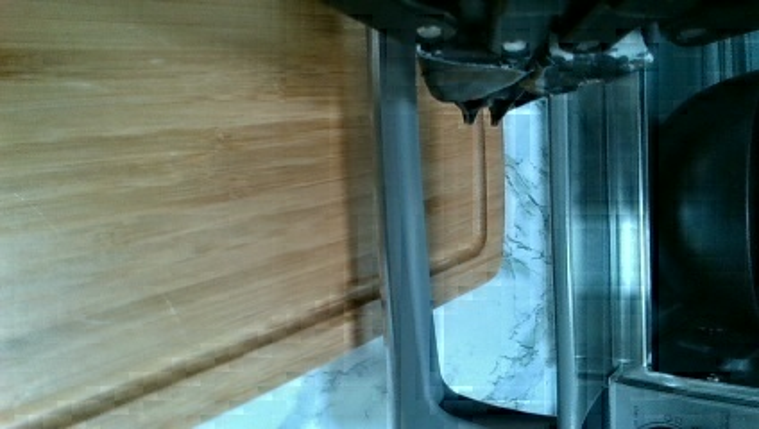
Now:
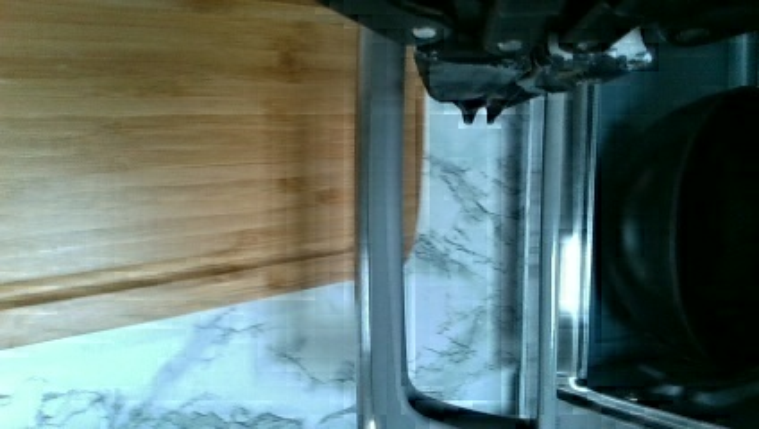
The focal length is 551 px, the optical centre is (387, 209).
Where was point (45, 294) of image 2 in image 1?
[166, 374]
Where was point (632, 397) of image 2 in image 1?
[715, 378]
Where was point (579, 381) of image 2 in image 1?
[648, 367]
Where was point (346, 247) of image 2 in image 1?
[451, 260]
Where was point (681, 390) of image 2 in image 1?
[748, 363]
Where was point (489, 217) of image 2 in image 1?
[539, 209]
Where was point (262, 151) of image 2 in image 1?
[372, 158]
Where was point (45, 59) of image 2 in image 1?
[139, 52]
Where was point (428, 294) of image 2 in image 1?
[500, 298]
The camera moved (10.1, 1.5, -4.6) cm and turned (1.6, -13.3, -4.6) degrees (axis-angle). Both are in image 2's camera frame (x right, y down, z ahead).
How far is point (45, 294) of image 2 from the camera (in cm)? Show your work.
Same point in image 1: (166, 374)
Lens distortion: small
Corrected for the turn = (166, 374) rotated by (-1.6, 13.3, 4.6) degrees = (291, 367)
Shift in x = 291 - 45 = 246 px
Pixels from centre = 291 - 387 = -96 px
Depth = (focal length × move right - pixels from centre × move ahead) / shift = (551 × 10.1 - (-96) × (-4.6)) / 246 = (5565.1 - 441.6) / 246 = 5123.5 / 246 = 20.8 cm
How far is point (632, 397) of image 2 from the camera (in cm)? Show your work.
Same point in image 1: (715, 378)
Lens distortion: small
Corrected for the turn = (715, 378) rotated by (-1.6, 13.3, 4.6) degrees = (905, 467)
Shift in x = 905 - 632 = 273 px
Pixels from centre = 905 - 387 = 518 px
Depth = (focal length × move right - pixels from centre × move ahead) / shift = (551 × 10.1 - 518 × (-4.6)) / 273 = (5565.1 - (-2382.8)) / 273 = 7947.9 / 273 = 29.1 cm
